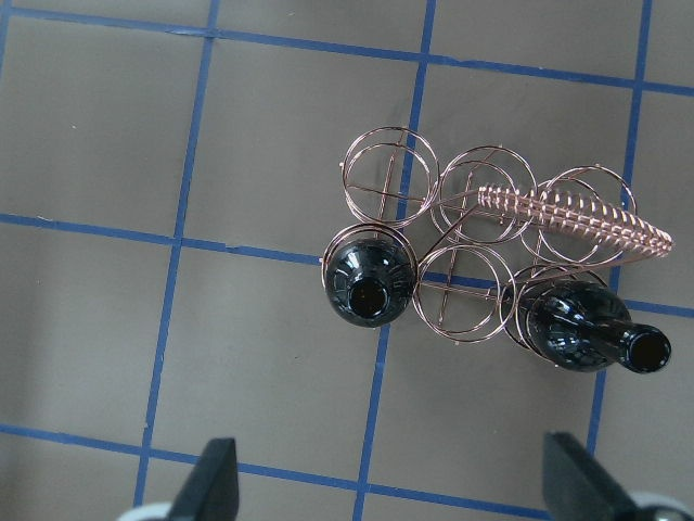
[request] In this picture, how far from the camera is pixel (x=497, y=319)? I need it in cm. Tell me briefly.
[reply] Its depth is about 55.1 cm.
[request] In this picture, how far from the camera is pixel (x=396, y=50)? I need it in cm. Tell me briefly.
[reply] Its depth is about 56.2 cm.
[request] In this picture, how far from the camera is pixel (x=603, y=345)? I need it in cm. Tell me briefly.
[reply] Its depth is about 33.1 cm.
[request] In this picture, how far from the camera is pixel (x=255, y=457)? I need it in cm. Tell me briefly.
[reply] Its depth is about 56.0 cm.
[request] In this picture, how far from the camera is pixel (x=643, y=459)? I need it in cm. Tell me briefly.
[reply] Its depth is about 54.4 cm.
